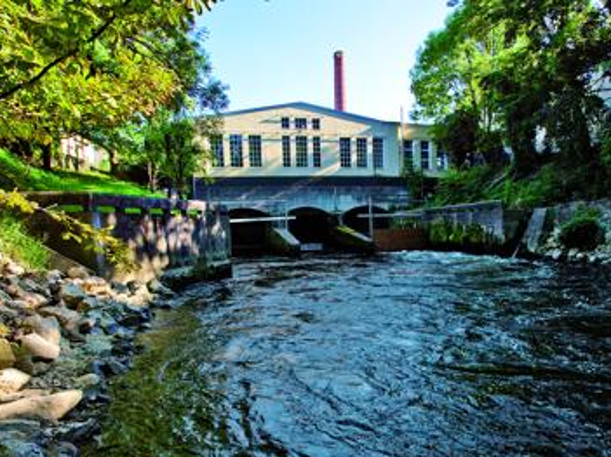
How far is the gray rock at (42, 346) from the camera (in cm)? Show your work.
Endpoints: (20, 336), (58, 357)
Physical size ≈ 35.1 cm
Apparent size = √((58 - 20)² + (357 - 336)²) = 43 px
Focal length ≈ 480 px
Distance = focal length × physical size / apparent size = 480 × 35.1 / 43 = 391.8 cm
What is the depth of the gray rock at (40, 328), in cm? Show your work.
Endpoints: (24, 320), (61, 338)
Physical size ≈ 36.2 cm
Apparent size = √((61 - 24)² + (338 - 320)²) = 41 px
Distance = focal length × physical size / apparent size = 480 × 36.2 / 41 = 423.8 cm
